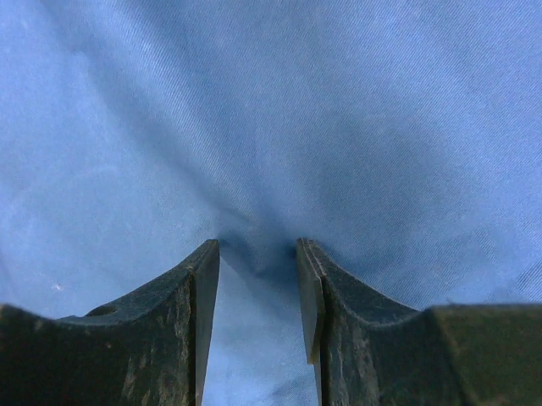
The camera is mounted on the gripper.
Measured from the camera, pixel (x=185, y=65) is 5 in away.
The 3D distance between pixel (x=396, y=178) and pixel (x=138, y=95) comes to 4 in.
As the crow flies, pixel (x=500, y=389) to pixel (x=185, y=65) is 5 in.
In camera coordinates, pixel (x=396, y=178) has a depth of 5 in.
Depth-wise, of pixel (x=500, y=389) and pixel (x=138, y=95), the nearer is pixel (x=500, y=389).
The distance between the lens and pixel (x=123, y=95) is 5 in.
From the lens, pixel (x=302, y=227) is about 6 in away.
